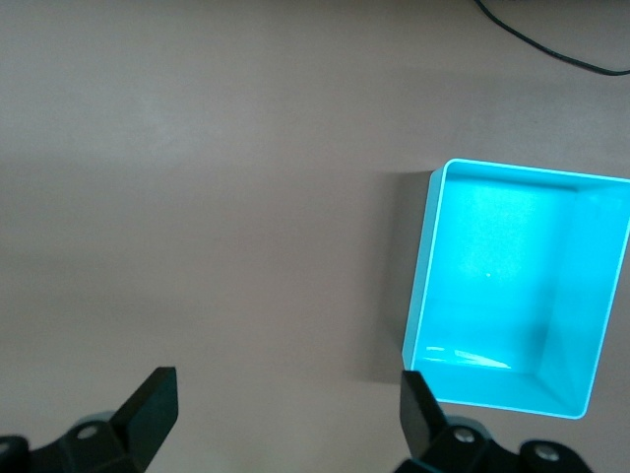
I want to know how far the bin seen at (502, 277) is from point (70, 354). They're about 71.9 cm apart.
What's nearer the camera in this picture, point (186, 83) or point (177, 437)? It's point (186, 83).
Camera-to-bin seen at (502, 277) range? 58.8 cm or so.
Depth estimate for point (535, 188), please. 56.7 cm from the camera.
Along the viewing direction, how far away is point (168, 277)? Point (168, 277) sits about 61.0 cm away.
